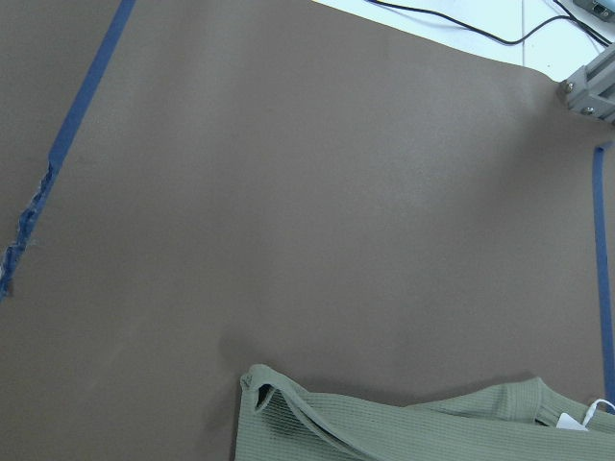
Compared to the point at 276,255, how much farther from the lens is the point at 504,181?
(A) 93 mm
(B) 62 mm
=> (B)
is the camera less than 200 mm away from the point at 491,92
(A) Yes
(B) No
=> (B)
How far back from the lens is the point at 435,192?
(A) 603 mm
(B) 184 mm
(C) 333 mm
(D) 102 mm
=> (C)
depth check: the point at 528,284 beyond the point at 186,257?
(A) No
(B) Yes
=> (B)
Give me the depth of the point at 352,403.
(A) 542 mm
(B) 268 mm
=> (B)
